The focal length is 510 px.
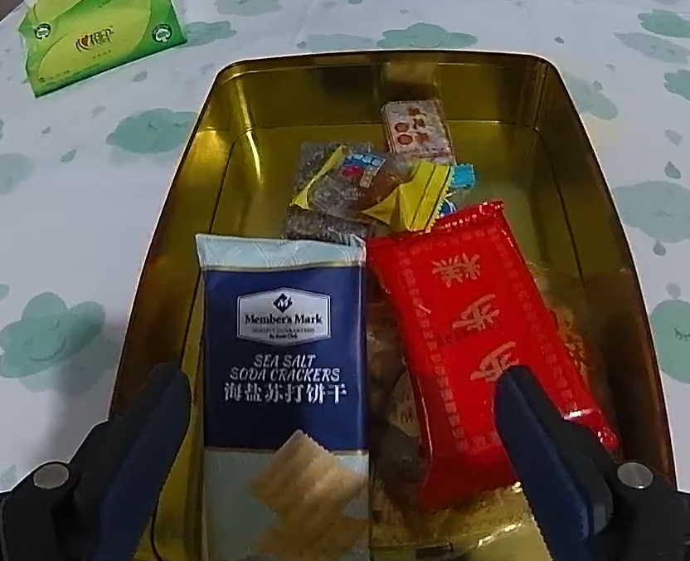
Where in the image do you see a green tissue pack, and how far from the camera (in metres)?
(101, 24), 0.316 metres

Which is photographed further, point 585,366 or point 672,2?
point 672,2

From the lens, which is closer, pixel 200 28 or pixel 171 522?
pixel 171 522

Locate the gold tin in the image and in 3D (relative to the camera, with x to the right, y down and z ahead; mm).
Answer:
[180, 207], at (-68, -30, 202)

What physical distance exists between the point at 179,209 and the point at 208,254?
4.4 centimetres

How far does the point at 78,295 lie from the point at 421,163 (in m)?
0.179

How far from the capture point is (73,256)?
0.248 meters

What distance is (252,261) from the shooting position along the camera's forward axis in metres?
0.166

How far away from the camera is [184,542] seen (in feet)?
0.551

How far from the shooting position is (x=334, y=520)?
150 mm

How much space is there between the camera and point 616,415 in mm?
165

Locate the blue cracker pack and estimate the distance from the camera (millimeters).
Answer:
(285, 339), 158 millimeters

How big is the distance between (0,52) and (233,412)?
1.626ft

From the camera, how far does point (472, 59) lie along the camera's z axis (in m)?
0.236

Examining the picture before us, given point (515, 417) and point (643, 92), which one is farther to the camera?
point (643, 92)

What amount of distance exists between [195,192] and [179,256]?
3.2cm

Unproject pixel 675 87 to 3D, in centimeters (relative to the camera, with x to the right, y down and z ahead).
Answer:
(23.7, -13.2, 29.0)

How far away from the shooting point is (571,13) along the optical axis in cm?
34.6

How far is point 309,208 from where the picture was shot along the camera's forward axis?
20.8cm

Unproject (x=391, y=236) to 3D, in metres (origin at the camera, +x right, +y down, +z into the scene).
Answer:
(0.018, -0.016, 0.193)
